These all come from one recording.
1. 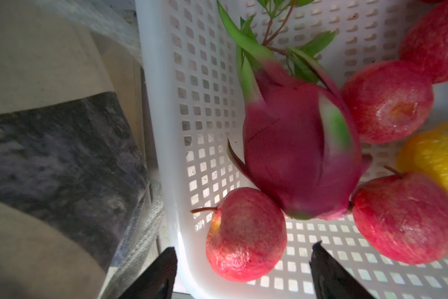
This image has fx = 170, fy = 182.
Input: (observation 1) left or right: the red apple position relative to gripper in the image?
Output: right
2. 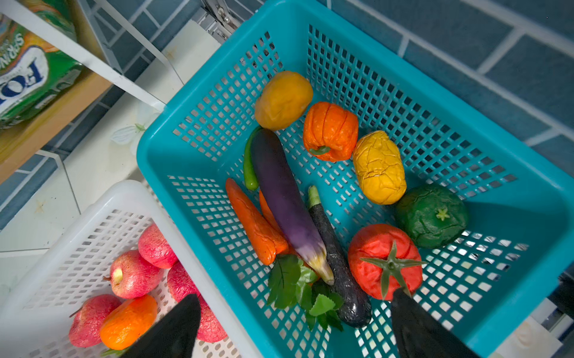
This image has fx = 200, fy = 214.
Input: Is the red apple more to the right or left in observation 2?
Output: left
